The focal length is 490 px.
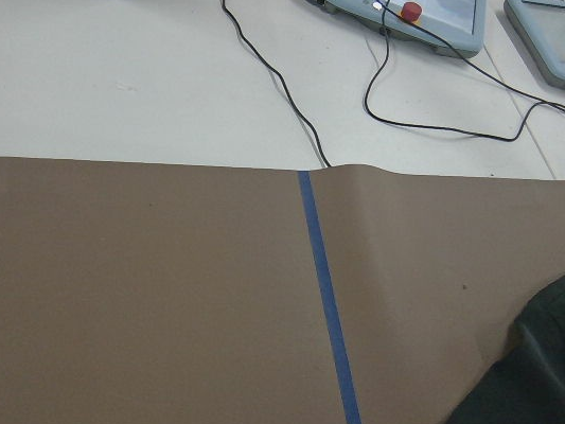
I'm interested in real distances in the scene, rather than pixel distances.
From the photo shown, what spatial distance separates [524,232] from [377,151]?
0.720ft

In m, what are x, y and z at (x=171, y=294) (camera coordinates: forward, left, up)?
(0.339, 0.077, -0.057)

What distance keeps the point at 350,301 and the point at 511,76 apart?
59.4cm

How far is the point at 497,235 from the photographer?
44.4cm

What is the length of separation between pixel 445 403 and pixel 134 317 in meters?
0.223

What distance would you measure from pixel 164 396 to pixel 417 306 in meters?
0.199

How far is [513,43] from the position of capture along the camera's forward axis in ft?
2.789

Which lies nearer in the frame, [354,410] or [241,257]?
[354,410]

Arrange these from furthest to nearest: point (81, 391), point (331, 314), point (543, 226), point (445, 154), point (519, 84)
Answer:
point (519, 84) > point (445, 154) > point (543, 226) > point (331, 314) > point (81, 391)

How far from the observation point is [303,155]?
0.592 m

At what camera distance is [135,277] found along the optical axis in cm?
34.0

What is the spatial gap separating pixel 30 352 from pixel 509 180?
440 mm

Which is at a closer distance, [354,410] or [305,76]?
[354,410]

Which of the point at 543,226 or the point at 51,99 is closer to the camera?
the point at 543,226

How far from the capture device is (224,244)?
0.371 m

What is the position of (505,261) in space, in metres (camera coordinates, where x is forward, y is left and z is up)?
(0.431, -0.194, -0.043)

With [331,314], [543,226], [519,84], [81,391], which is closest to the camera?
[81,391]

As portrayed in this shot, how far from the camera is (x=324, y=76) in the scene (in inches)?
26.89

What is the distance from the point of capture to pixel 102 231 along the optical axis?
0.354 m

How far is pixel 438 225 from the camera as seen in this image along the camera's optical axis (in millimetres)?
434

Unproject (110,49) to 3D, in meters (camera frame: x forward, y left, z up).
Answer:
(0.617, 0.213, 0.202)

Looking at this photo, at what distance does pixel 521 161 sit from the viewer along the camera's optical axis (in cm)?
68.0

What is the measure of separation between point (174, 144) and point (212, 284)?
251 mm
